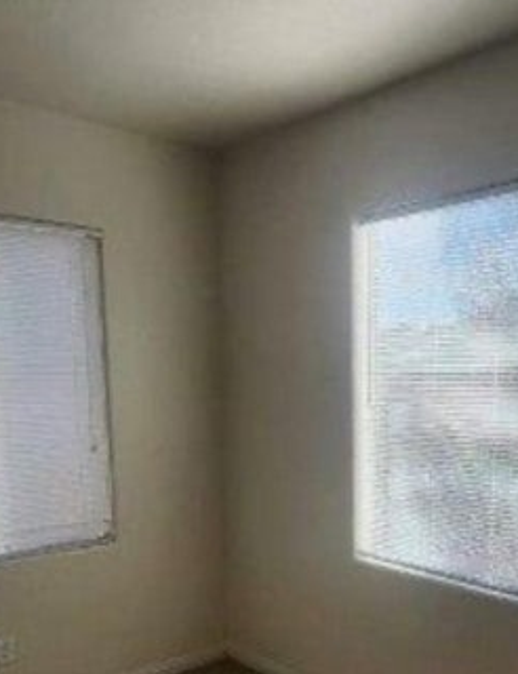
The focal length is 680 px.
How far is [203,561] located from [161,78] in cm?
230

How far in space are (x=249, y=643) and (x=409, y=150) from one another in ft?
8.41

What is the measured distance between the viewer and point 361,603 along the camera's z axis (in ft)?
9.29

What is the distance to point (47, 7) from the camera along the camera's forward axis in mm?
2450

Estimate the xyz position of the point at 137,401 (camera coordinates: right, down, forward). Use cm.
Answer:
(-56, 35, 351)

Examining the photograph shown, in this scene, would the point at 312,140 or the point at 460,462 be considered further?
the point at 312,140

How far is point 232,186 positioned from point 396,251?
3.89 ft

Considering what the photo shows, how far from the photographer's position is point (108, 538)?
11.1ft

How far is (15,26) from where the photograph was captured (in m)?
2.59

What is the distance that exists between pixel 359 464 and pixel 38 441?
4.71 feet

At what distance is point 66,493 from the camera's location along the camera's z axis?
332 centimetres

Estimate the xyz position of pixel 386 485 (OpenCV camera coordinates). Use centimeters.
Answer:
(55, 64, 281)

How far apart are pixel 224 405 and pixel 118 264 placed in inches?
34.3

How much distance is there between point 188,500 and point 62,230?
1.42 meters

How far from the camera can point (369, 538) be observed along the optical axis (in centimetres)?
288

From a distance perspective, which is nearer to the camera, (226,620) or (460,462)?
(460,462)

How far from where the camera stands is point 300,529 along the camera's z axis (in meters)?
3.20

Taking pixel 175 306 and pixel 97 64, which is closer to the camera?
pixel 97 64

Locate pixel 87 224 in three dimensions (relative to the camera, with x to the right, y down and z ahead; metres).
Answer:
(-0.73, -0.47, 3.42)

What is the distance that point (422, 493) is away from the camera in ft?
8.62

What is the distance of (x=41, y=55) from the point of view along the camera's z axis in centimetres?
281
